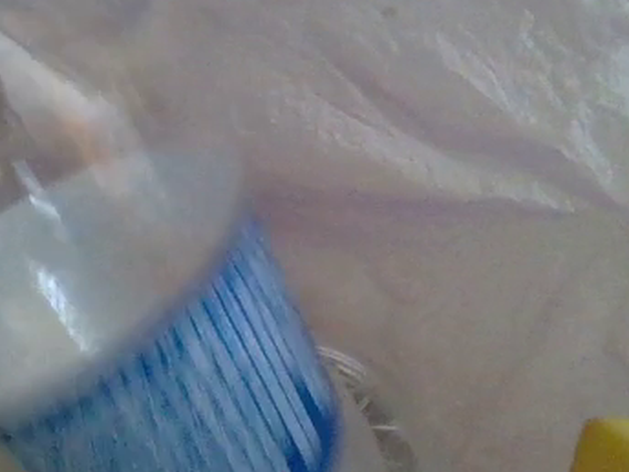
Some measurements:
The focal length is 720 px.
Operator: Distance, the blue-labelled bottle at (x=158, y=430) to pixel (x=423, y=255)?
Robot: approximately 10 centimeters
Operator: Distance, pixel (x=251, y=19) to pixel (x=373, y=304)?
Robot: approximately 8 centimeters
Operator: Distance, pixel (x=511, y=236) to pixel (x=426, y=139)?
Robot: approximately 3 centimeters
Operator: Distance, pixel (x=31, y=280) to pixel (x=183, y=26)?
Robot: approximately 7 centimeters
